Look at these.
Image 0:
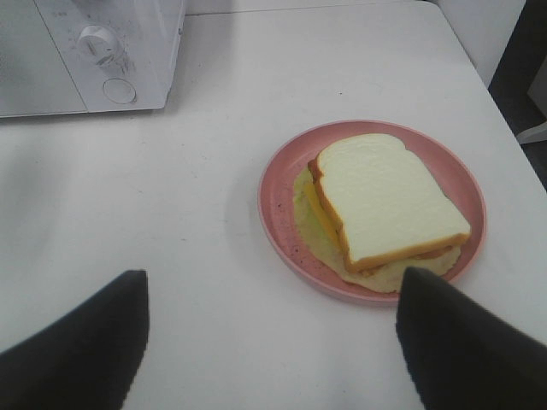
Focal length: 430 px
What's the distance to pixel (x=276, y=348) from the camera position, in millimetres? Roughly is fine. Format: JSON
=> {"estimate_mm": 348}
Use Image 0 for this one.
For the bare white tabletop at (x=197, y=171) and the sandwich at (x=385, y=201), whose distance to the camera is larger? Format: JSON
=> {"estimate": "bare white tabletop"}
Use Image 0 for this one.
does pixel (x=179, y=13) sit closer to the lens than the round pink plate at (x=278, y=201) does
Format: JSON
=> {"estimate": false}
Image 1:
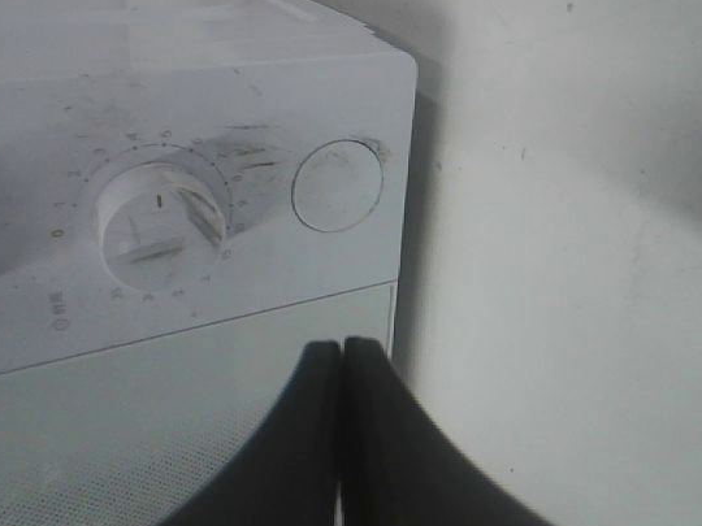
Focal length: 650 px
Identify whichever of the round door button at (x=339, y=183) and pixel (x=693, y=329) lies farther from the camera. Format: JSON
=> {"estimate": "round door button at (x=339, y=183)"}
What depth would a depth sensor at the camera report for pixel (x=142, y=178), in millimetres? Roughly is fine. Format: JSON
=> {"estimate_mm": 186}
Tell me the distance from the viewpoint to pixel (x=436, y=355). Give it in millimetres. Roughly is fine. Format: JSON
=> {"estimate_mm": 277}
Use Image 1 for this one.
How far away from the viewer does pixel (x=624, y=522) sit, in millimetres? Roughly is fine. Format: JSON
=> {"estimate_mm": 195}
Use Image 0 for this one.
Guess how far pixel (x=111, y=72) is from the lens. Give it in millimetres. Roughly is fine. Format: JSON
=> {"estimate_mm": 473}
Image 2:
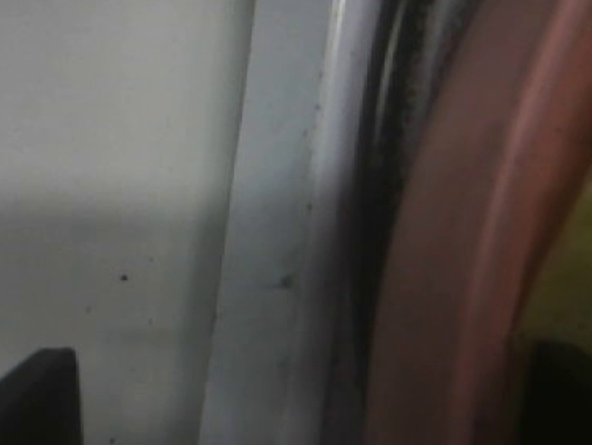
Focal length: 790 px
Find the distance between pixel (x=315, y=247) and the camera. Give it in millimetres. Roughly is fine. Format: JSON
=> {"estimate_mm": 120}
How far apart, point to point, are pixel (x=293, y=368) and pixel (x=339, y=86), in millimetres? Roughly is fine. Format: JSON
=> {"estimate_mm": 44}
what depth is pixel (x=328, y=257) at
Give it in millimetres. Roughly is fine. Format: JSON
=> {"estimate_mm": 121}
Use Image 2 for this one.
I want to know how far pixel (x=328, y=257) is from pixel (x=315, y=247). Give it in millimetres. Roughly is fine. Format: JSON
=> {"estimate_mm": 3}
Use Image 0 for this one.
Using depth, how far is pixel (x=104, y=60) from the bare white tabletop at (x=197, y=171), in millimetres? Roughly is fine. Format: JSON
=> {"estimate_mm": 147}
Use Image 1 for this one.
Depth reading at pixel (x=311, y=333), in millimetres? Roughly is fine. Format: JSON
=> {"estimate_mm": 253}
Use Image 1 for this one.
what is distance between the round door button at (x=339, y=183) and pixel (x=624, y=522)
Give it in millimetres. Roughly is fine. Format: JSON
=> {"estimate_mm": 134}
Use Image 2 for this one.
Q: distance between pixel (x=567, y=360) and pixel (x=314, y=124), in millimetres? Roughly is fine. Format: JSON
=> {"estimate_mm": 49}
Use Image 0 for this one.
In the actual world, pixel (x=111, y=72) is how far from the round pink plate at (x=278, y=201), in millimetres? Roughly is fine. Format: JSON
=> {"estimate_mm": 234}
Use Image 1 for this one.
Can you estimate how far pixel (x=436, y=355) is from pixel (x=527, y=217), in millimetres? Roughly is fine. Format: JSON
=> {"estimate_mm": 89}
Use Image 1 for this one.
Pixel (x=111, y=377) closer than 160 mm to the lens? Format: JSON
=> {"estimate": false}
